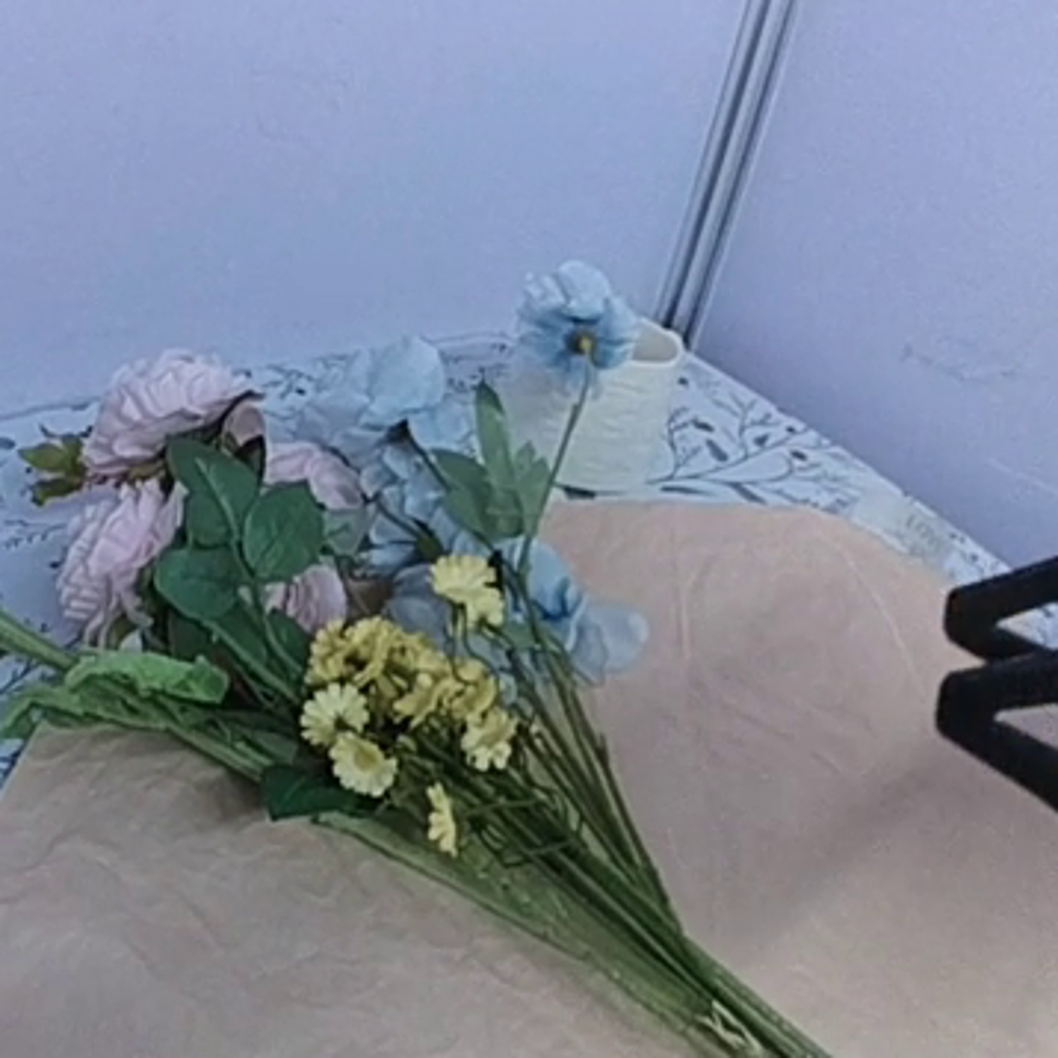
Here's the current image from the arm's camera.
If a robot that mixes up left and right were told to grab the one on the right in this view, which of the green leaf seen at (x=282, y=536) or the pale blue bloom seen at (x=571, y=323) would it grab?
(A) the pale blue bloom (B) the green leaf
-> B
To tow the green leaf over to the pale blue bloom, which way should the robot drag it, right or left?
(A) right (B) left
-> A
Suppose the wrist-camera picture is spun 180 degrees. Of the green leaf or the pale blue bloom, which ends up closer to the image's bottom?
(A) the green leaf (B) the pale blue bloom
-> B
